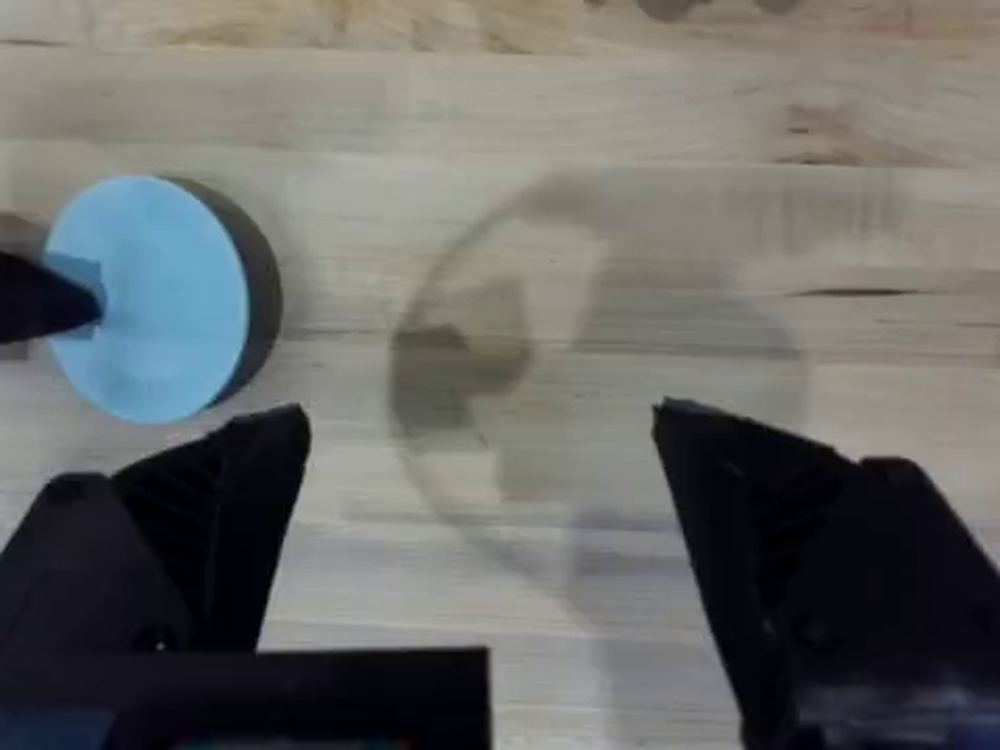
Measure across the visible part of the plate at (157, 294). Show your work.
Real span ≈ 11.1 cm
Edges: (152, 176), (175, 418)
Span in pixels = √((175 − 152)² + (418 − 176)²) = 243 px
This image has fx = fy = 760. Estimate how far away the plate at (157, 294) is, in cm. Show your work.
Depth = focal length × real span ÷ span in pixels = 760 × 11.1 ÷ 243 = 34.7 cm
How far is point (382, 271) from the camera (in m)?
0.365
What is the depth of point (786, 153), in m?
0.350
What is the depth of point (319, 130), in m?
0.357
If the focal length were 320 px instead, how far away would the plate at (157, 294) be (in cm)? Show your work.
Depth = focal length × real span ÷ span in pixels = 320 × 11.1 ÷ 243 = 14.6 cm
